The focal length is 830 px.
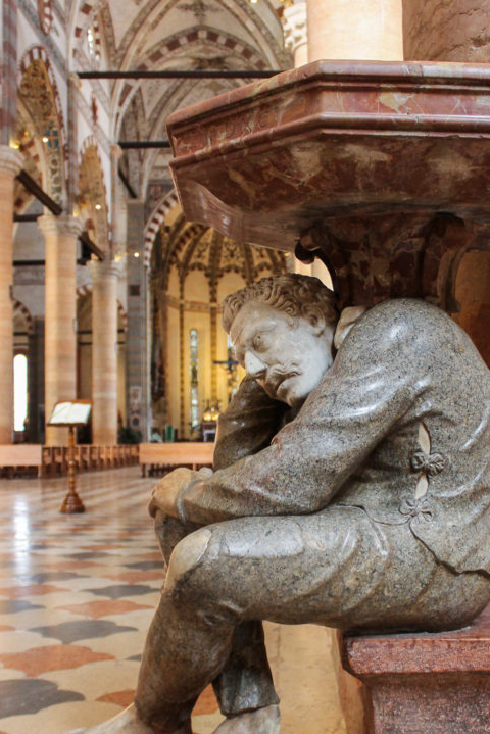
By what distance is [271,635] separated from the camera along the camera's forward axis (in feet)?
11.2

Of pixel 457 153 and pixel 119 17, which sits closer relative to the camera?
pixel 457 153

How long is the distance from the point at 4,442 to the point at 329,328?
14.9 metres

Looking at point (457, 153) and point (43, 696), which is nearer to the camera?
point (457, 153)

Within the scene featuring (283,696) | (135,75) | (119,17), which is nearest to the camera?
(283,696)

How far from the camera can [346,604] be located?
1414 mm

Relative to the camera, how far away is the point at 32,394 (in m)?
30.9

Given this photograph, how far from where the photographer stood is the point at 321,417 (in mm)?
1428

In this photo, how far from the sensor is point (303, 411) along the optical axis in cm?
147

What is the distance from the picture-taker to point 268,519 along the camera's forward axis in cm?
143

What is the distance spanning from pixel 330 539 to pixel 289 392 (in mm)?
362

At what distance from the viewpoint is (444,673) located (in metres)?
1.44

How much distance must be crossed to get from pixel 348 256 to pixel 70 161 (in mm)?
19724

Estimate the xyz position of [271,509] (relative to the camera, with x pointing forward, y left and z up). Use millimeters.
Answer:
(1437, -45, -248)

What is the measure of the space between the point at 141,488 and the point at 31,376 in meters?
18.8

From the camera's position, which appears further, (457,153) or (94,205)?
(94,205)

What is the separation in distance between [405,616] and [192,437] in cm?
3816

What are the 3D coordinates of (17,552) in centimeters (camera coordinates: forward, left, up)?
(571, 156, -128)

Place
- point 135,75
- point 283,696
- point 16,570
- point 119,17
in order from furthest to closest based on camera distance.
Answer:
1. point 119,17
2. point 135,75
3. point 16,570
4. point 283,696

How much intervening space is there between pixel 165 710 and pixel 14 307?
30.3 meters

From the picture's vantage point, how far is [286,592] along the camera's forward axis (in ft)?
4.56

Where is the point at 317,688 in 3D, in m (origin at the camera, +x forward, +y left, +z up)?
(2.60, -0.23, -1.02)

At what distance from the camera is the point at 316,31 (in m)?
5.05
